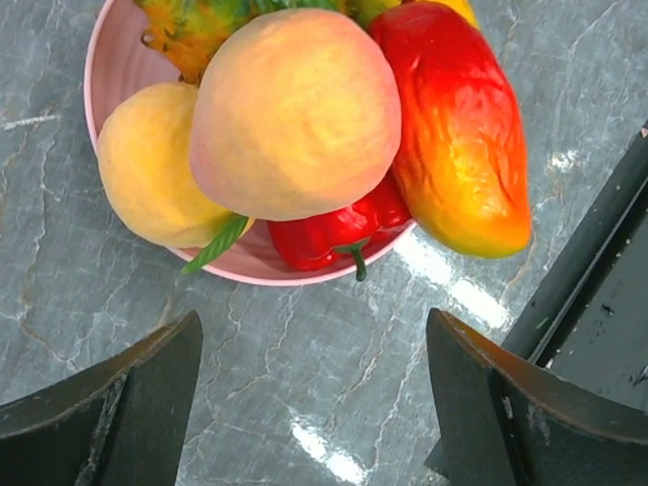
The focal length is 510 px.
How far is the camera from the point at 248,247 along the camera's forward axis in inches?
11.08

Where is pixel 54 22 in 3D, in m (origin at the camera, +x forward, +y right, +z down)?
(0.274, -0.146, -0.120)

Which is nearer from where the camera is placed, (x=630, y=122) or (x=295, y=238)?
(x=295, y=238)

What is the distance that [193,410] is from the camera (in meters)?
0.28

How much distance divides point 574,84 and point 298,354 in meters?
0.25

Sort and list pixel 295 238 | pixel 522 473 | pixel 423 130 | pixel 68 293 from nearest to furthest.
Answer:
pixel 522 473 < pixel 423 130 < pixel 295 238 < pixel 68 293

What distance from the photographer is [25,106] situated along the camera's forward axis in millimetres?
269

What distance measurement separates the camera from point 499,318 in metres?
0.32

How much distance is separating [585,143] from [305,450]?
0.887 feet

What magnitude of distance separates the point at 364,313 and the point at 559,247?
0.14 m

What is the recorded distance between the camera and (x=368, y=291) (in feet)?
1.00

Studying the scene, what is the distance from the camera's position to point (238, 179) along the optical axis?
16.5 centimetres

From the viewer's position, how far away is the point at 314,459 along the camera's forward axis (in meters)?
0.29

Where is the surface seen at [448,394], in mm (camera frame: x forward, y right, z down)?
(125, 31, 38)

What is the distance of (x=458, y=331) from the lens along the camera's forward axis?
12.3cm

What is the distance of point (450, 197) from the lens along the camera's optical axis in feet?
0.66

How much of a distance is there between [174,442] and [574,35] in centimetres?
35.5

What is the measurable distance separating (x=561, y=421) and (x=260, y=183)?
117 millimetres

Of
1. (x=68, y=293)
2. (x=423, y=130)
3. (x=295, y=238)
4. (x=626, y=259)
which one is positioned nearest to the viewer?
(x=423, y=130)

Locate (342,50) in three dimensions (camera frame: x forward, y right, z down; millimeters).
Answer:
(157, 6, -59)

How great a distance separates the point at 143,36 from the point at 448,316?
0.615ft

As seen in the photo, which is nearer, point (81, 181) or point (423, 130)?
point (423, 130)

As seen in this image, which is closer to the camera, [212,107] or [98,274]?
[212,107]
